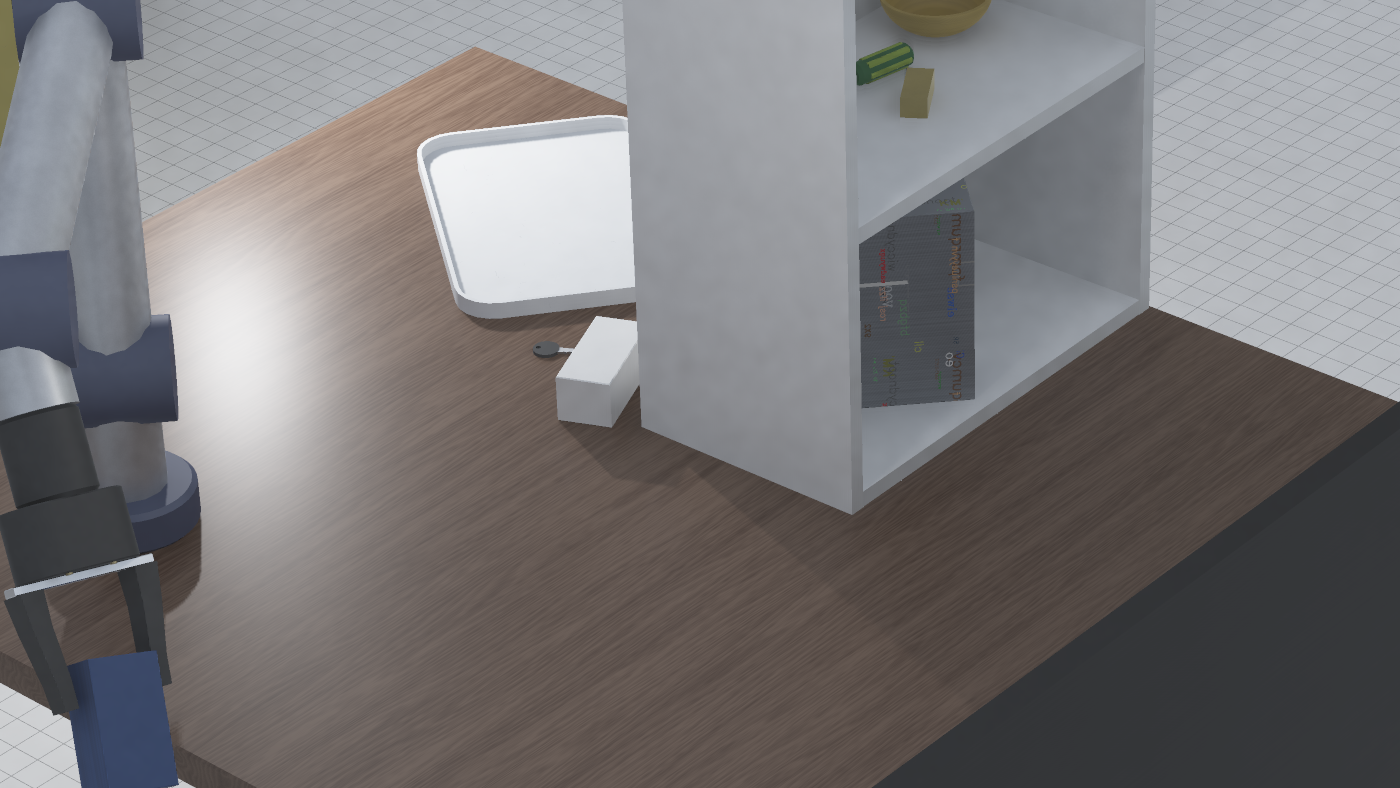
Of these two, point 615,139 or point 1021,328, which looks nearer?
point 1021,328

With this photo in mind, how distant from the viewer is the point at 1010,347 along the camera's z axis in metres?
3.648

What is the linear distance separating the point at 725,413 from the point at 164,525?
43.2 cm

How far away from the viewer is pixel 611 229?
12.638 feet

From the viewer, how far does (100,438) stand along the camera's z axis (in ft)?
11.246

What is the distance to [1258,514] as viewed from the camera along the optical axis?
3.037 m

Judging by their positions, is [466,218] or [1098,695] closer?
[1098,695]

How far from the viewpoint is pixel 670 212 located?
3.462 m

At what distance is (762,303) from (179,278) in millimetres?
604

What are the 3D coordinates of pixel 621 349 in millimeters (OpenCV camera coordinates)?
(-61, -35, 3613)

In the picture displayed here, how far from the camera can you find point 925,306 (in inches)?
139.16

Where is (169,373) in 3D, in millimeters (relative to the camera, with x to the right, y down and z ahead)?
(-389, -15, 3394)

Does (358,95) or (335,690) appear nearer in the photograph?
(335,690)

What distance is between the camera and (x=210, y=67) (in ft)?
18.272

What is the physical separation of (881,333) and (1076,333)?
0.199m

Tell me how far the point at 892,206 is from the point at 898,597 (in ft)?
0.937

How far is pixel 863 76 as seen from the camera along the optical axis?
11.598 feet

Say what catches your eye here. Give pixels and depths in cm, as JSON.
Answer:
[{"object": "key", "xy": [549, 349], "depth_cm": 368.9}, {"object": "block", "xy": [917, 93], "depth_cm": 349.7}]
